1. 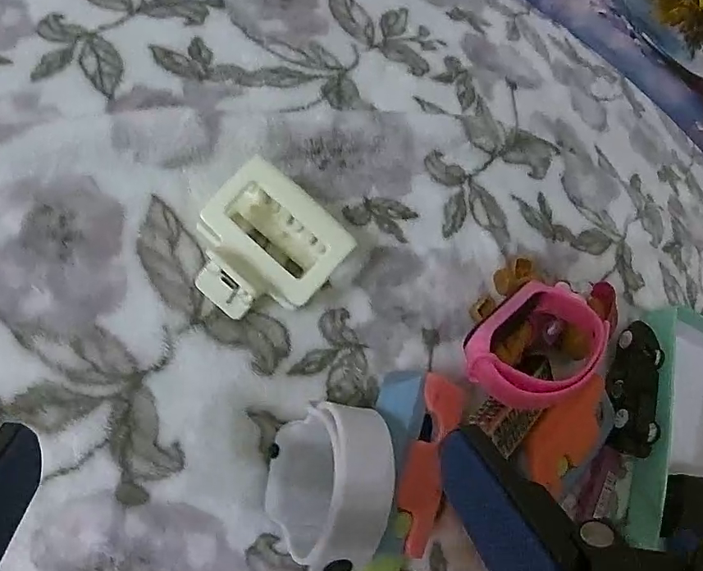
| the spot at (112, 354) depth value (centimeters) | 16.7 |
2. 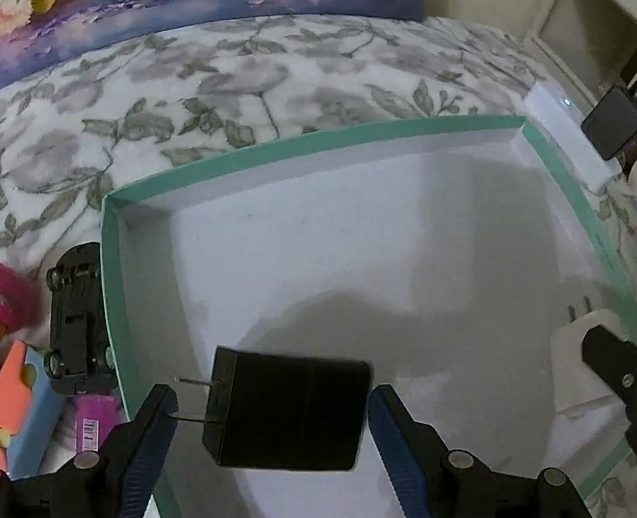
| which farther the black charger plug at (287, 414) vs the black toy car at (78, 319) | black toy car |
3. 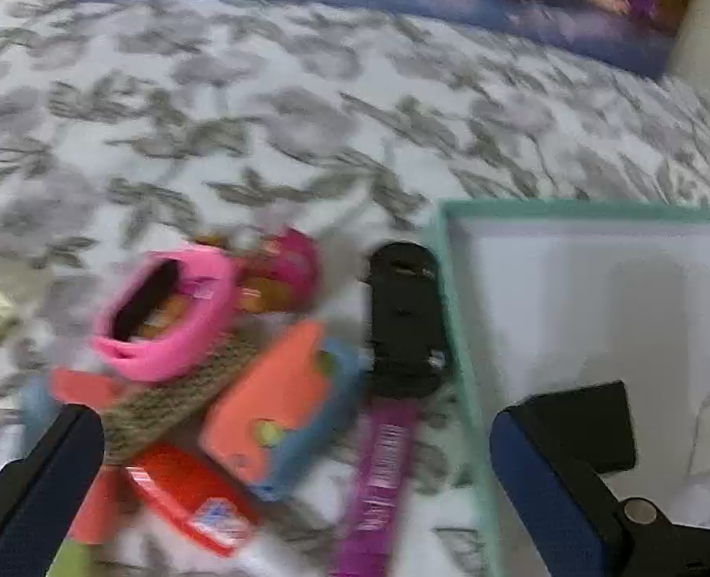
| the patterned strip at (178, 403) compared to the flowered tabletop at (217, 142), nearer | patterned strip |
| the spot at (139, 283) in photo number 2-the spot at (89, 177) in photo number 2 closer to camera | spot at (139, 283) in photo number 2 |
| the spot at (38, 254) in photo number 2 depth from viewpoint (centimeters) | 16.0 |
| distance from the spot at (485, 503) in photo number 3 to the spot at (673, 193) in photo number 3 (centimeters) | 29.4 |
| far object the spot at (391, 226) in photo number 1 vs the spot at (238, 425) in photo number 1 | spot at (391, 226) in photo number 1 |
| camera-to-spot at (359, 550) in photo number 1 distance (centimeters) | 14.2 |
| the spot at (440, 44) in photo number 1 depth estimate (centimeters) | 29.1 |
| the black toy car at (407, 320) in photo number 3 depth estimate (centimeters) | 20.7 |
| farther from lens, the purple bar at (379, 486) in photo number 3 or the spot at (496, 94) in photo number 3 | spot at (496, 94) in photo number 3 |
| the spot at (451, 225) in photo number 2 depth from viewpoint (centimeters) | 19.9 |
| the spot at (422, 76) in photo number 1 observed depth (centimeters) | 27.3 |
